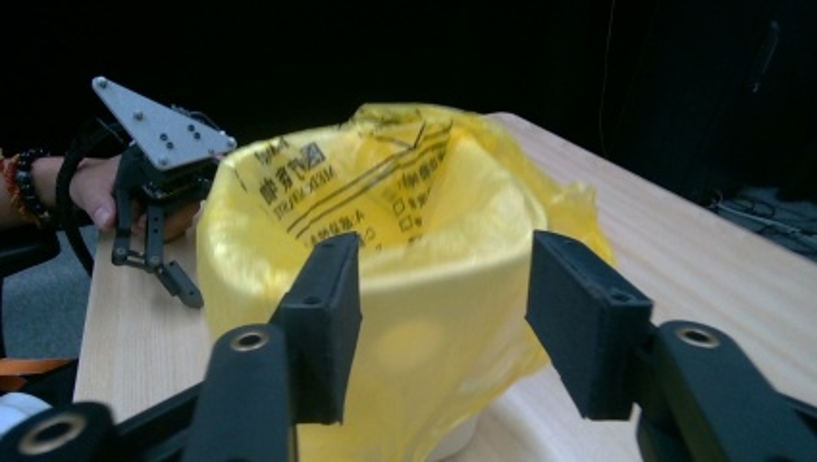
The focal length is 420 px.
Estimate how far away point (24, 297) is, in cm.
121.7
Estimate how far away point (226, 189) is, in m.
0.176
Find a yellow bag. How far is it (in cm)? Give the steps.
Position in the image: (415, 176)
Edges: (308, 131), (498, 396)
Span in the image = √((498 - 308)² + (396 - 131)²) = 326 px
Actual span ≈ 15.4 cm
Depth = focal length · actual span / span in the image = 420 · 15.4 / 326 = 19.8 cm
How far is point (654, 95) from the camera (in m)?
1.367
